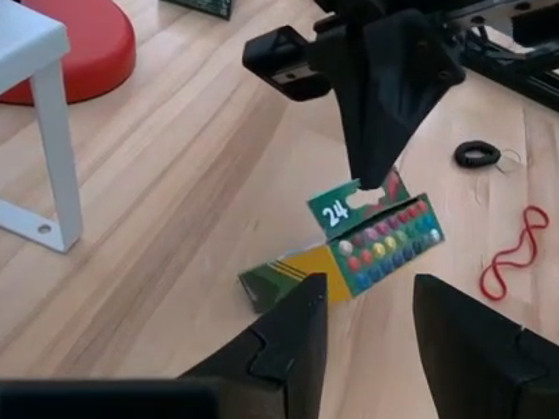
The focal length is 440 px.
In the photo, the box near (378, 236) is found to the right of the gripper.
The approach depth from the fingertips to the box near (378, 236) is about 4.7 inches.
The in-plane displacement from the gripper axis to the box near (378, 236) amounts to 0.5 inches right and 1.3 inches down.
